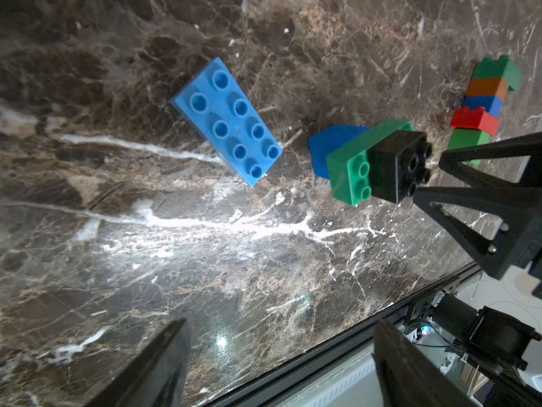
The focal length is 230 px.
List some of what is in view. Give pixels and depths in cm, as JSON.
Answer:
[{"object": "flat blue oblong brick", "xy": [227, 121], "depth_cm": 13.0}]

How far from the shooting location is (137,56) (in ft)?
0.39

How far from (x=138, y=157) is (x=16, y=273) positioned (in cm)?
8.0

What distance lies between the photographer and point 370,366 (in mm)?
392

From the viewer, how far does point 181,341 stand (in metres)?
0.09

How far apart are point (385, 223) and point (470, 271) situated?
1.537 ft

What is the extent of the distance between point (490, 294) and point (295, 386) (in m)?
0.68

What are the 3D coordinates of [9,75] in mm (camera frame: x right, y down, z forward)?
(-109, -50, 99)

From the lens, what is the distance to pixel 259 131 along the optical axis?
0.14 m

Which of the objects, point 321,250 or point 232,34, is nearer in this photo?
point 232,34

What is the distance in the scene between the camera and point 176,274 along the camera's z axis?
16.4 cm

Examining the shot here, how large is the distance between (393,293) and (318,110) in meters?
0.32

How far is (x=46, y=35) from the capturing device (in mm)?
101

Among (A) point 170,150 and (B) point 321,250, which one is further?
(B) point 321,250

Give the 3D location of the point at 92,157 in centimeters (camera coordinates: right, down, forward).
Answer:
(-9.2, -2.2, 12.1)

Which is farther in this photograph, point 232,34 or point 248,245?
point 248,245

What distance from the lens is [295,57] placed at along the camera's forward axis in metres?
0.16

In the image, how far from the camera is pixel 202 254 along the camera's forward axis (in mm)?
169
